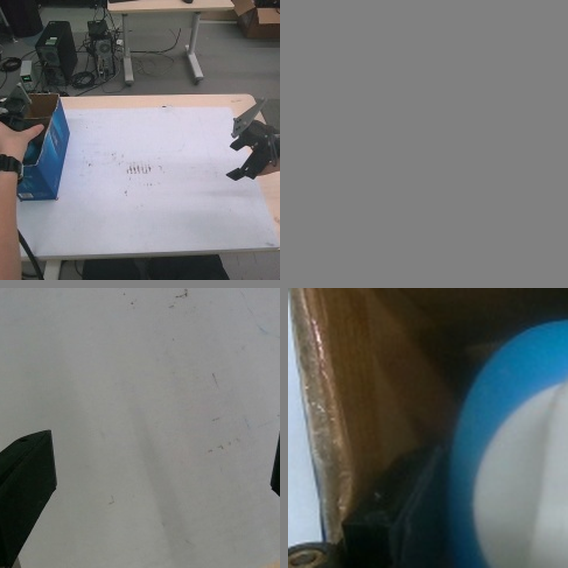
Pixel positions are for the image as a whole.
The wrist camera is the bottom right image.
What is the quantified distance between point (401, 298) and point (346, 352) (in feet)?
0.160

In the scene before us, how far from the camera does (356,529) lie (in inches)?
2.65

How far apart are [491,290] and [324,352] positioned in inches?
3.02

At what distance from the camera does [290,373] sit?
0.945 feet

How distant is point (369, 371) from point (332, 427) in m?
0.025

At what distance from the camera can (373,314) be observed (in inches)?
4.81

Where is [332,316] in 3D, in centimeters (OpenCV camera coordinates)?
(-1.9, -2.4, 10.0)

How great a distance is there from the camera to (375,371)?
0.388 ft

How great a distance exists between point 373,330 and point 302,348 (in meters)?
0.030

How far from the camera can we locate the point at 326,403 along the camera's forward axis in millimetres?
95

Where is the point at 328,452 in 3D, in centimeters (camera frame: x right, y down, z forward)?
(-1.8, 0.5, 8.6)

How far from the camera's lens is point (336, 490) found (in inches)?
3.28

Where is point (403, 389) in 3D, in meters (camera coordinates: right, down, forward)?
(-0.006, -0.010, 0.124)

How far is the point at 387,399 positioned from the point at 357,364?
0.47 inches

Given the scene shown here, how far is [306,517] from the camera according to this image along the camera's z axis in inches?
11.14

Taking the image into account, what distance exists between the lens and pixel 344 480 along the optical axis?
3.32 inches

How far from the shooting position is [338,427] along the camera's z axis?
95 mm
